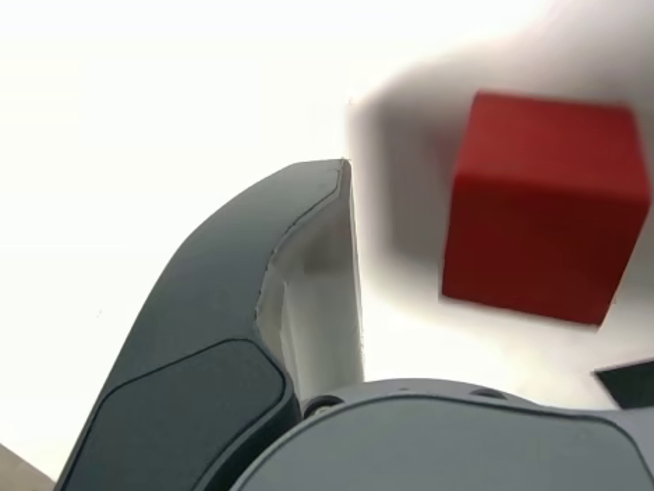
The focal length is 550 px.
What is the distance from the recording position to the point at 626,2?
117 millimetres

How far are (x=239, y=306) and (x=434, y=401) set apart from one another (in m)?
0.033

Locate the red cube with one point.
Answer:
(544,205)

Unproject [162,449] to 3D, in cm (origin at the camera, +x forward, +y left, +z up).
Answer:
(6.5, 1.9, -2.4)

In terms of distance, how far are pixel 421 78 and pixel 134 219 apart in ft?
0.439

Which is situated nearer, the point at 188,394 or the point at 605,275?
the point at 188,394

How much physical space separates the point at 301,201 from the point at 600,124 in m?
0.075

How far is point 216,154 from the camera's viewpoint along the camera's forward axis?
0.608 ft

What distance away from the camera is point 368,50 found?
0.144 metres

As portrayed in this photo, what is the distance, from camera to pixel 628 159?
0.358 ft

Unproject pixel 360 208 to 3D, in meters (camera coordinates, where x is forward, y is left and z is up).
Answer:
(0.181, -0.011, 0.012)

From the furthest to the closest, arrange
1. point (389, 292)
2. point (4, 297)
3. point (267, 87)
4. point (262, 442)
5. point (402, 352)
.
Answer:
point (4, 297)
point (402, 352)
point (389, 292)
point (267, 87)
point (262, 442)

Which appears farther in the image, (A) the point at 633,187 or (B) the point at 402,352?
(B) the point at 402,352

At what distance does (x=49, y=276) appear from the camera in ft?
0.889

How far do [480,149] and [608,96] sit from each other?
46 mm

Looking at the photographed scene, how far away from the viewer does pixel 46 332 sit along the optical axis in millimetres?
310

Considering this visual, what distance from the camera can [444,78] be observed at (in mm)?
142

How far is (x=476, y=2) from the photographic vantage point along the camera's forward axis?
0.417ft
